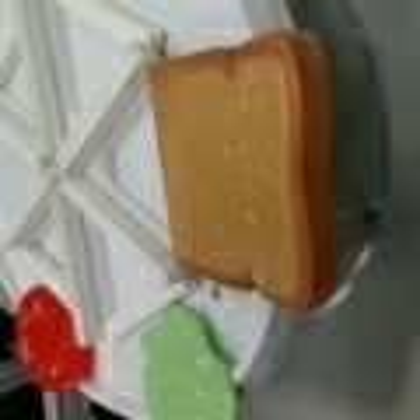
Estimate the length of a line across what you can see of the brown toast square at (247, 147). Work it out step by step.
Physical size ≈ 7.6 cm
Opposite edges: (235, 47), (265, 291)
Size in the image = √((265 − 235)² + (291 − 47)²) = 246 px
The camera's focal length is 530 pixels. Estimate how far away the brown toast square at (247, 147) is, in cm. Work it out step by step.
Distance from the camera = focal length × physical size / size in the image = 530 × 7.6 / 246 = 16.4 cm
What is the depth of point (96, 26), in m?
0.224
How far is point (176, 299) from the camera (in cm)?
23.9
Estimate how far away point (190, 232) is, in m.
0.203
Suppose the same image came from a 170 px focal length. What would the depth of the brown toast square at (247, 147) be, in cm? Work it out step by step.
Distance from the camera = focal length × physical size / size in the image = 170 × 7.6 / 246 = 5.3 cm
